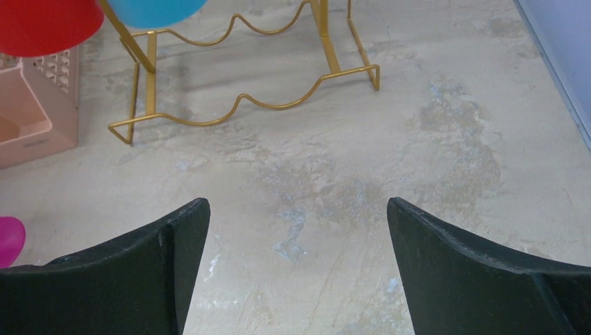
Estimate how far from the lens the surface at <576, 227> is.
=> About 0.313 meters
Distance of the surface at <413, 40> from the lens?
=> About 0.441 meters
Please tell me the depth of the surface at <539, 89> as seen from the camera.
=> About 0.389 meters
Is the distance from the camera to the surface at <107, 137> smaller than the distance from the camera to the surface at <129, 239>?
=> No
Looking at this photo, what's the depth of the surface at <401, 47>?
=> About 0.437 meters
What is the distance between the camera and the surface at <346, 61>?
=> About 0.433 meters
